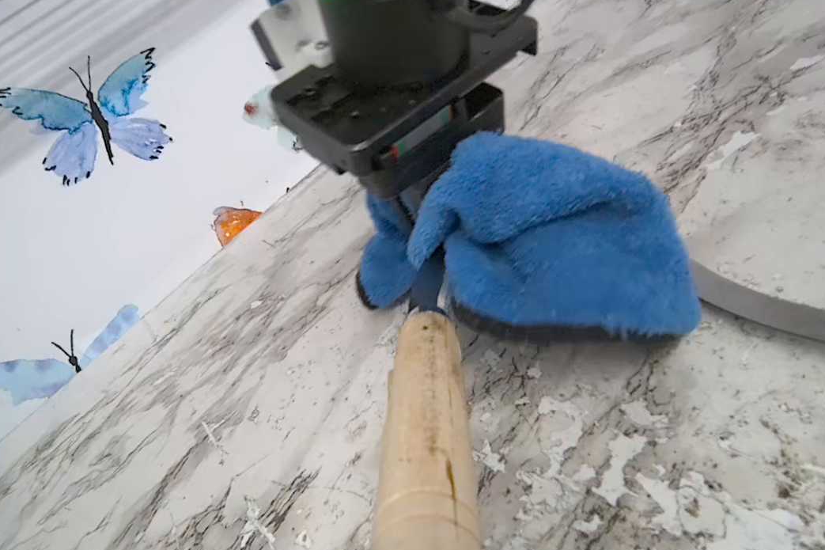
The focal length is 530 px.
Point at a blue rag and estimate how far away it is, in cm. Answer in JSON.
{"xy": [553, 225], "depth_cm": 20.6}
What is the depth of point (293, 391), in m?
0.311
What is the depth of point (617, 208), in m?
0.197
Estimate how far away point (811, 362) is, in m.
0.187
